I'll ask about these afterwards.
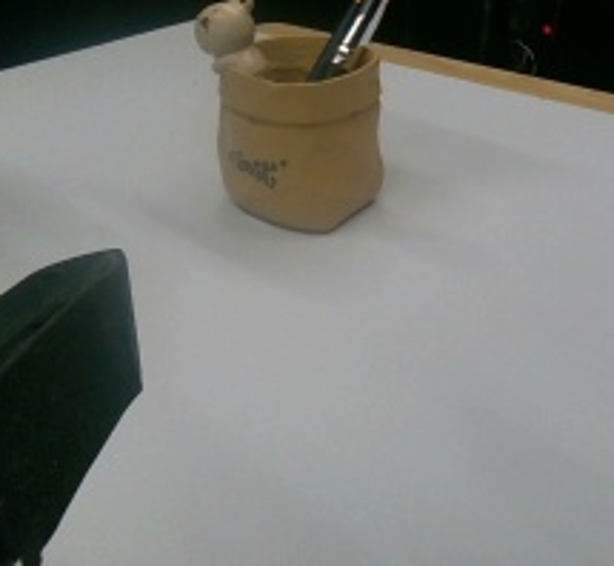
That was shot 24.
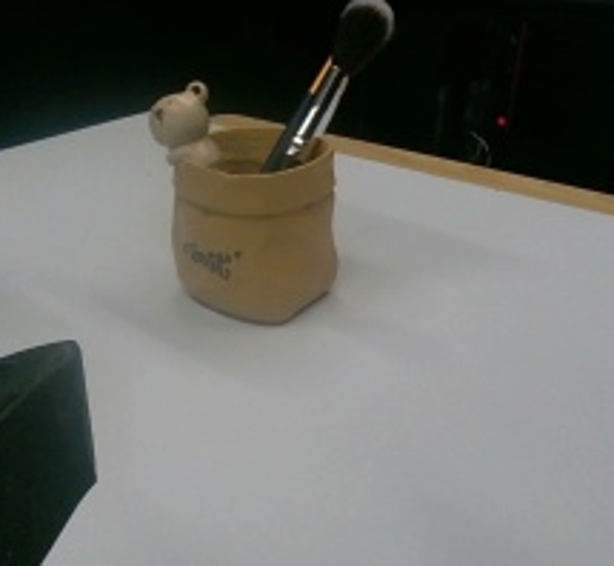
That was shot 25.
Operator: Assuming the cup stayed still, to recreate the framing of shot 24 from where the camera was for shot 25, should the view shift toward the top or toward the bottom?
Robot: Toward the bottom.
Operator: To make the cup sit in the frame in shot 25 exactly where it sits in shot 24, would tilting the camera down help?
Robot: Yes.
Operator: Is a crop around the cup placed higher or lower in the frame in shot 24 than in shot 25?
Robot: Higher.
